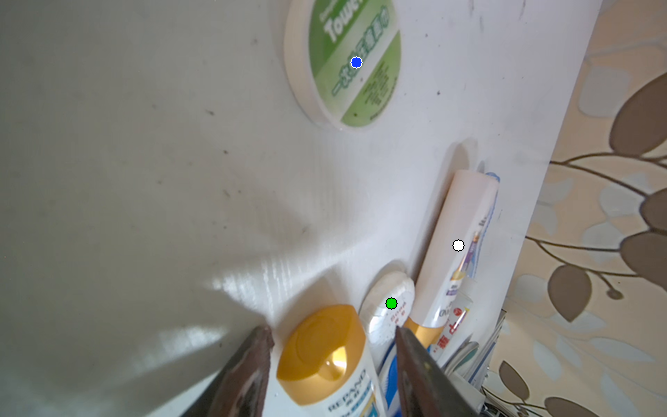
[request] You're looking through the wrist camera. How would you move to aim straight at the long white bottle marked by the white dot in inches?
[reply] 3.2 inches right, then 0.0 inches up
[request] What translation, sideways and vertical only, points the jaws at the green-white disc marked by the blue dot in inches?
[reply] 0.3 inches right, then 3.7 inches up
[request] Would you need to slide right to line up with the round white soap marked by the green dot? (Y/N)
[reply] Y
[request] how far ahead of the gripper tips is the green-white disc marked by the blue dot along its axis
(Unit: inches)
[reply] 0.9 inches
